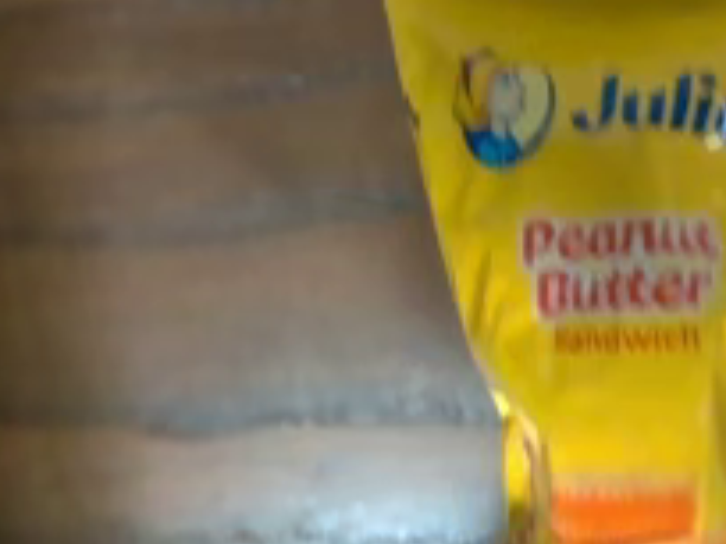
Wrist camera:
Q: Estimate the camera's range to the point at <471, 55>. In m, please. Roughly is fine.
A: 0.13 metres
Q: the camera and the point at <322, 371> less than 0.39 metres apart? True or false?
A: True
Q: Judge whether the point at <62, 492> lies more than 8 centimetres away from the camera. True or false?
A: True
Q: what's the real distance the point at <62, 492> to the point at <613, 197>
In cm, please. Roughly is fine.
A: 9 centimetres
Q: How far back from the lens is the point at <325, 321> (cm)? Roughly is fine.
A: 15 centimetres
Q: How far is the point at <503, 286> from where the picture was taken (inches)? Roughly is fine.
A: 5 inches
